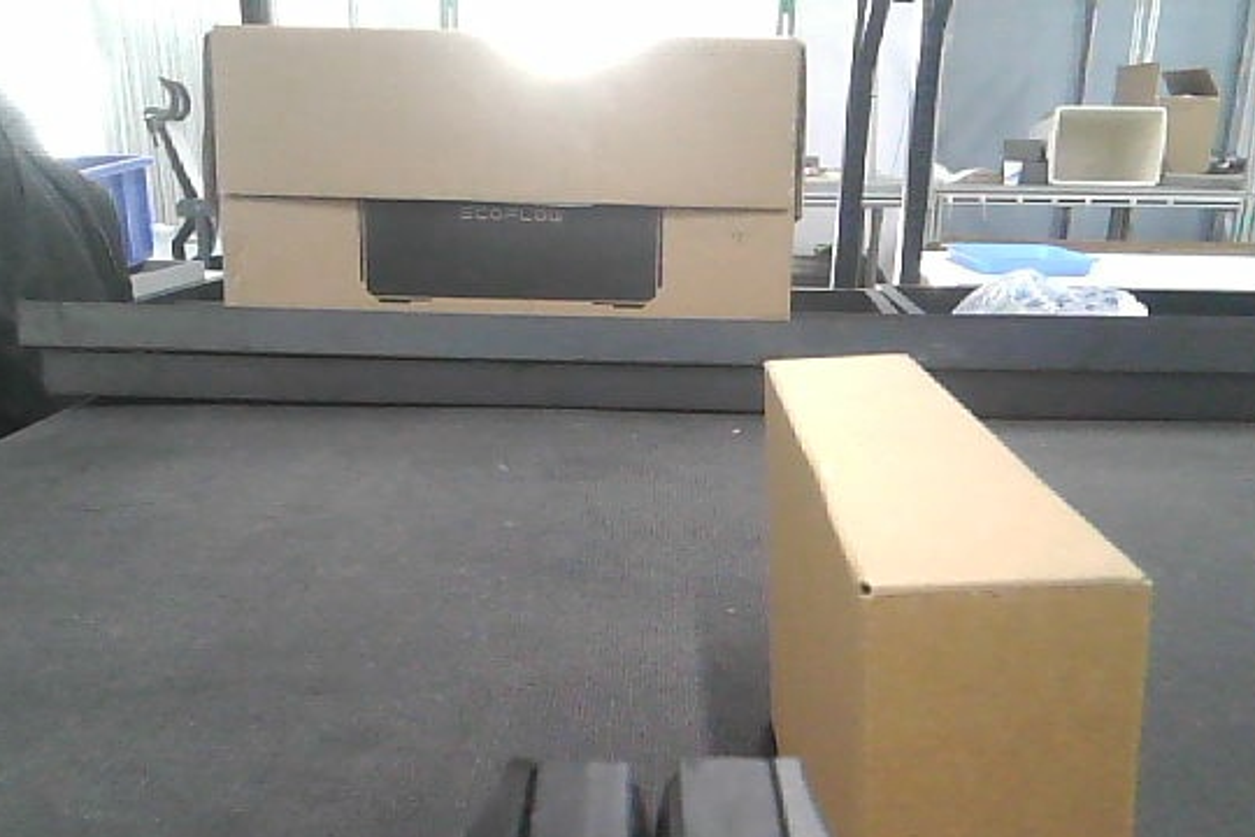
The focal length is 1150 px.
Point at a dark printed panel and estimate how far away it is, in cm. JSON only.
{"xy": [512, 252], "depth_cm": 93.8}
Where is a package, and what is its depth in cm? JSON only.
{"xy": [949, 677], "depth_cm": 21.7}
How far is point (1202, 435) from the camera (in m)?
0.893
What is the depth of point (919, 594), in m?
0.212
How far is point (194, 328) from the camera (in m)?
0.931
